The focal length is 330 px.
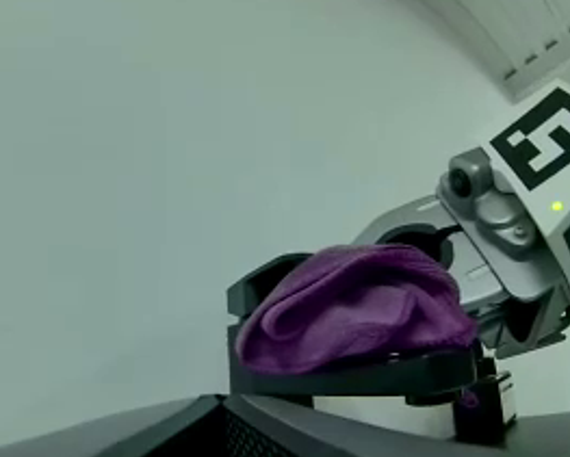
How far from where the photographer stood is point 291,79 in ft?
1.59

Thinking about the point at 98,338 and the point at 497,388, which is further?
the point at 497,388

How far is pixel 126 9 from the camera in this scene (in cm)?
34.2

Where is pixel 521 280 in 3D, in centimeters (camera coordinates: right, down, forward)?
(12.8, 2.7, 16.2)

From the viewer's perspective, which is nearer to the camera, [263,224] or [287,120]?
[263,224]

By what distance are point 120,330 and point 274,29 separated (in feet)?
1.77

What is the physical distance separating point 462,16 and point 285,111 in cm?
308.1

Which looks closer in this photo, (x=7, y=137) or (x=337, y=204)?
(x=7, y=137)

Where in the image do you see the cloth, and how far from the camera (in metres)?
(352, 302), 0.138 metres

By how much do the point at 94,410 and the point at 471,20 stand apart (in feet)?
11.72

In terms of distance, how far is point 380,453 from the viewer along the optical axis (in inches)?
2.63

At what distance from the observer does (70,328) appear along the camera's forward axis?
0.19m

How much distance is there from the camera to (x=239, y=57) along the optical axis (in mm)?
430

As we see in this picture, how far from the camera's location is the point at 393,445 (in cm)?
7.1

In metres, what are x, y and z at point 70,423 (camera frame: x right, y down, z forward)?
(-0.137, 0.131, 0.165)

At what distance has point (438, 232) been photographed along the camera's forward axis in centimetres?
20.3

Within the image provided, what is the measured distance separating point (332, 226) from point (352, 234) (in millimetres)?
33

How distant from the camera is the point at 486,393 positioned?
378 millimetres
